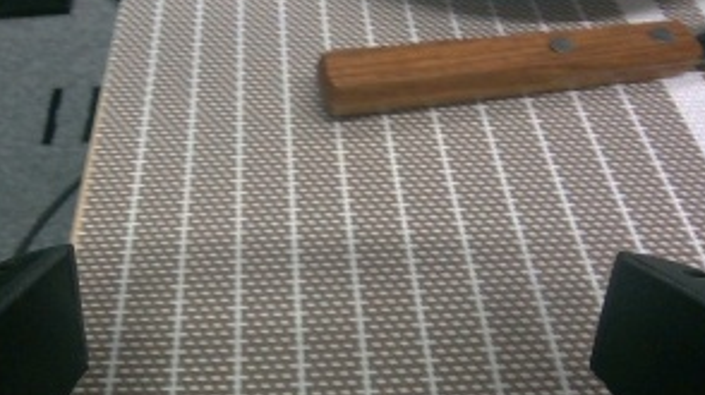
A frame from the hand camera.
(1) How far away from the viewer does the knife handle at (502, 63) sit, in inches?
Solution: 5.0 in
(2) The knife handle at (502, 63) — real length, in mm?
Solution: 100 mm
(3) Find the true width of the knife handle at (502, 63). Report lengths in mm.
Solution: 14 mm
